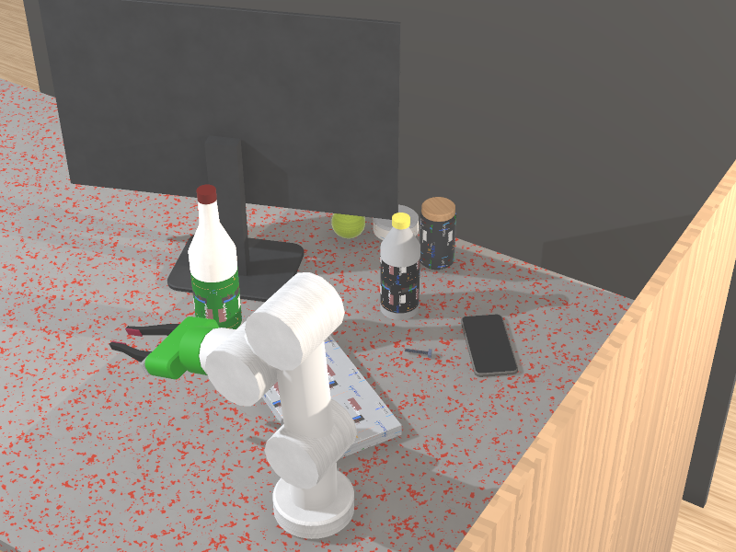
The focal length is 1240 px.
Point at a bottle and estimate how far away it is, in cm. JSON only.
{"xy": [213, 266], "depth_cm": 194.7}
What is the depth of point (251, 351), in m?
1.593
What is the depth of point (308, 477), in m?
1.668
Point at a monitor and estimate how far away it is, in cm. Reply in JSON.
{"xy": [230, 113], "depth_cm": 203.8}
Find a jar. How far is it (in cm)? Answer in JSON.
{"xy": [437, 233], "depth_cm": 218.1}
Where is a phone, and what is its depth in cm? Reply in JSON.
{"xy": [488, 345], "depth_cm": 206.0}
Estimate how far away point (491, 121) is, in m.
2.446
